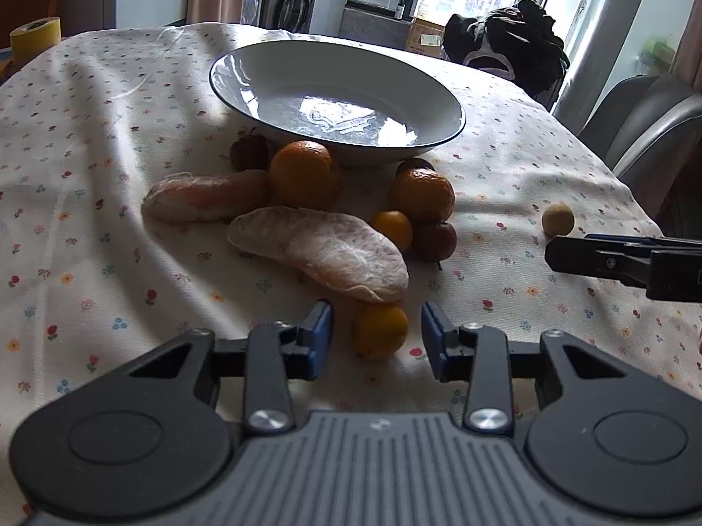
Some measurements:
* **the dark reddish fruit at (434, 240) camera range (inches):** 7.9
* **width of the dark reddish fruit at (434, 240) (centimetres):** 2.5
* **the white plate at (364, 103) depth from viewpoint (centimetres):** 33.1
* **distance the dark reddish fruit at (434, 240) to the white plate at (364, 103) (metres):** 0.179
